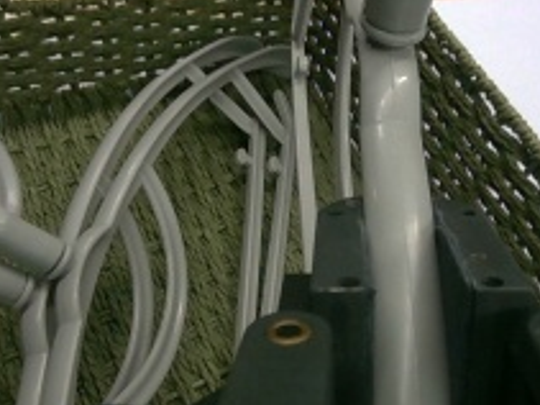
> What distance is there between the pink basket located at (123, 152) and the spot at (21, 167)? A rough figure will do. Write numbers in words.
no pink basket visible
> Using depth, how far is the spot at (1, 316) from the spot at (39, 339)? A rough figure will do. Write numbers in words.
eight centimetres
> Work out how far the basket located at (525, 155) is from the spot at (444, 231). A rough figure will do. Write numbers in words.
sixteen centimetres
